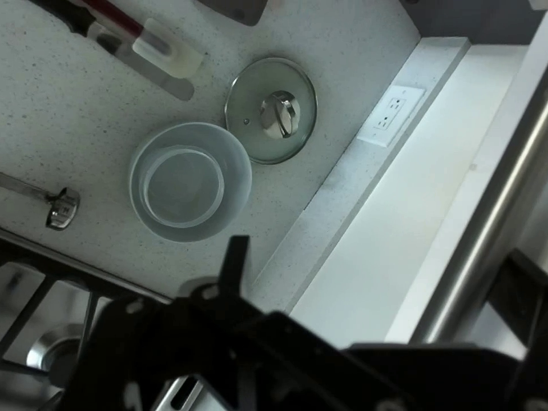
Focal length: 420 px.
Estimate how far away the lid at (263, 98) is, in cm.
72.7
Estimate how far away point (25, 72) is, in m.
0.50
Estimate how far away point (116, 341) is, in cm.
9.5
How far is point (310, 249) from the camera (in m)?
0.76
